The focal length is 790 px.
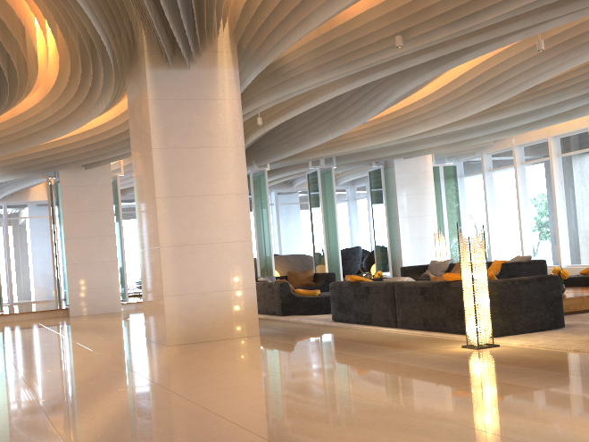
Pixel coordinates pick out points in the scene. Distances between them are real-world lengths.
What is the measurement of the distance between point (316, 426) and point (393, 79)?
30.2 feet

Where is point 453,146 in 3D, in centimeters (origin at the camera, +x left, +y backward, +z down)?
(-413, -2085, -192)

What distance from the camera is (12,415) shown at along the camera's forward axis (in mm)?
5632

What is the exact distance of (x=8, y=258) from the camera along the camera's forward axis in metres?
25.2

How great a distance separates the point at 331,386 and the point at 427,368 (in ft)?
3.19

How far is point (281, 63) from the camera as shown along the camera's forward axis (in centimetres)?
1183

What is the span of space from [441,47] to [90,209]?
36.2 feet

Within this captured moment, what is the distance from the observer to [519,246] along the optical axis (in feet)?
71.6

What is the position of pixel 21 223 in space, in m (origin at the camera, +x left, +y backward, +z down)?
(8.96, -25.65, 0.09)

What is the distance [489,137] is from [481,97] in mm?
5076

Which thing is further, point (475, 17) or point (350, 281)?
point (350, 281)

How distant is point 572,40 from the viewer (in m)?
11.6

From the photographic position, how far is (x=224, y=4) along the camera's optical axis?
10.0m

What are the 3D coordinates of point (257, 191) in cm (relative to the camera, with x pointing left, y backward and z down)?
(102, -2174, -81)

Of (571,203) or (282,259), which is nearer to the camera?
(571,203)

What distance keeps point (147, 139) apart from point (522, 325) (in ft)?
16.8

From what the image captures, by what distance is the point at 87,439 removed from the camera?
4.62m

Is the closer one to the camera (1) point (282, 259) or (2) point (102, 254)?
(2) point (102, 254)

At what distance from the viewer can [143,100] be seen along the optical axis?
33.6 ft

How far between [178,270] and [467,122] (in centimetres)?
946

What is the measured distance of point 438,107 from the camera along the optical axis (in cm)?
1630

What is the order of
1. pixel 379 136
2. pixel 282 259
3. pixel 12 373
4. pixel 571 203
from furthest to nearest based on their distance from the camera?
pixel 282 259, pixel 571 203, pixel 379 136, pixel 12 373

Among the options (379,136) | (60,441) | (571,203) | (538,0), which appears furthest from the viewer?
(571,203)
